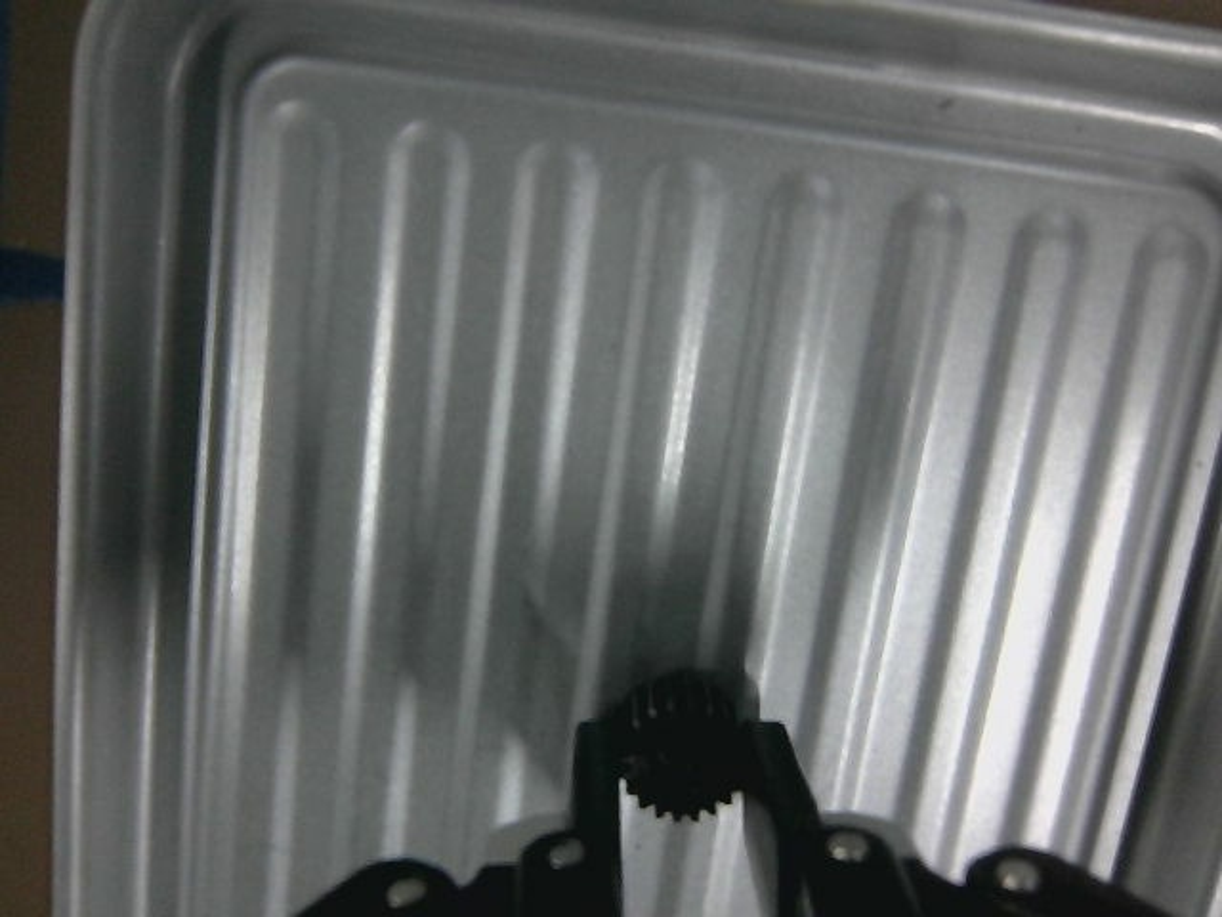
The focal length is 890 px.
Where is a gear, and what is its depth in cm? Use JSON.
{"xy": [676, 721], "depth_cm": 14.6}
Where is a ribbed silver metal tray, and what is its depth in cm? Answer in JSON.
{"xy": [541, 354], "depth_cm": 14.7}
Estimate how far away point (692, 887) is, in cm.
16.4
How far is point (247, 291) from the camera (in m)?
0.14
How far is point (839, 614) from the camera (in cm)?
15.5
